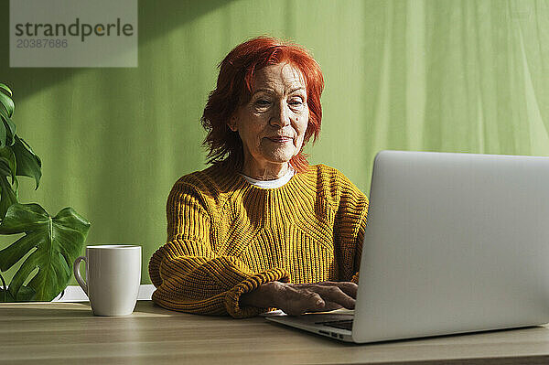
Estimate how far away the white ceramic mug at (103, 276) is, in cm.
114.2
